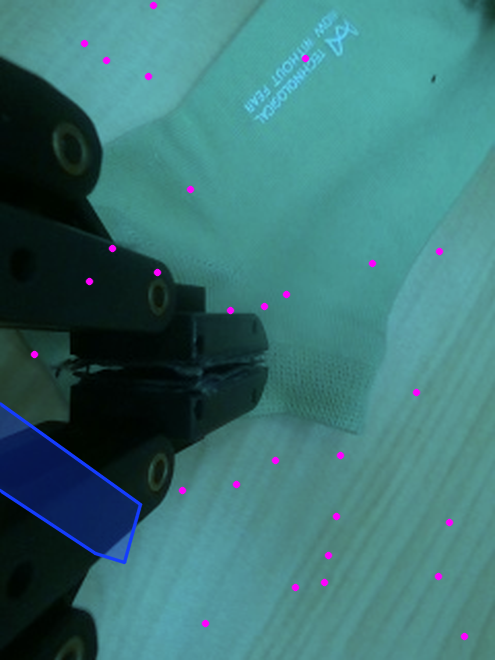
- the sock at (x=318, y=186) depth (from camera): 0.125 metres
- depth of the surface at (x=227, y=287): 0.099 metres
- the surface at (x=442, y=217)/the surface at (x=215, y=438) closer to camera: the surface at (x=215, y=438)
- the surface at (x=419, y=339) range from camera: 0.135 metres
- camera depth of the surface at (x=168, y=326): 0.075 metres
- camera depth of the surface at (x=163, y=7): 0.112 metres
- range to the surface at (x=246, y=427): 0.119 metres
